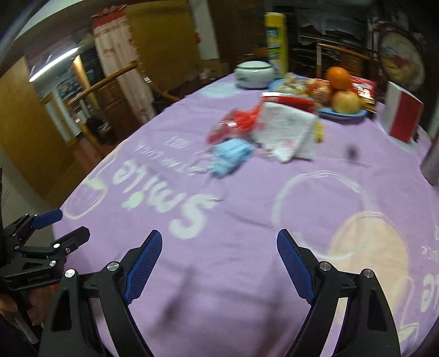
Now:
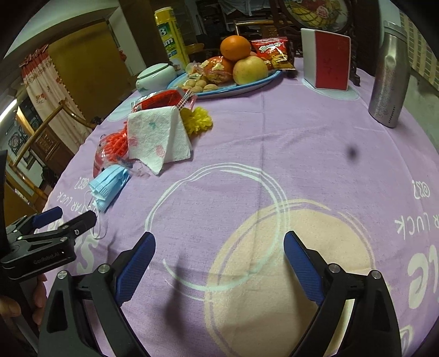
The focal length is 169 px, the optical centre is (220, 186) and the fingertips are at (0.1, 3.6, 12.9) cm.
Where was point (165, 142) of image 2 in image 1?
[297, 139]
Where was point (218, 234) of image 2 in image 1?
[336, 220]
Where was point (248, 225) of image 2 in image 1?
[353, 220]
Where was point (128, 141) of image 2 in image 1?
[255, 124]
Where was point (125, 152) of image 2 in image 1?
[248, 132]
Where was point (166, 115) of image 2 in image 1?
[307, 119]
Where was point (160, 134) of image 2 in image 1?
[294, 131]
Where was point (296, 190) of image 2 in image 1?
[378, 206]
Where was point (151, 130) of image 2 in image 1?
[287, 124]
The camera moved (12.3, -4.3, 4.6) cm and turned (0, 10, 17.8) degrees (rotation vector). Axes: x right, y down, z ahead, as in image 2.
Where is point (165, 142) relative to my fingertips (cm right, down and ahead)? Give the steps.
In image 1: (297, 139)
Lens distortion: too large to triangulate
Depth ≈ 20.7 cm
Right of the camera ≈ -7.2 cm
Down from the camera ≈ -5.7 cm
Offset = (right, down, depth) − fingertips = (-7.2, -5.7, 20.7) − (0.1, 3.6, 12.9) = (-7.3, -9.3, 7.8) cm
Between the fingers? no
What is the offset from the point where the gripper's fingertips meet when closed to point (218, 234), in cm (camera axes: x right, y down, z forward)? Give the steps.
In image 1: (336, 220)
Lens distortion: too large to triangulate
Depth ≈ 15.3 cm
Right of the camera = (x − centre x) × depth ÷ focal length = (218 − 220) × 15.3 ÷ 169 = -0.2 cm
Down from the camera = (y − centre y) × depth ÷ focal length = (234 − 186) × 15.3 ÷ 169 = 4.3 cm
Offset = (right, down, depth) − fingertips = (-0.2, 4.3, 15.3) − (0.1, 3.6, 12.9) = (-0.3, 0.7, 2.4) cm
Between the fingers? no
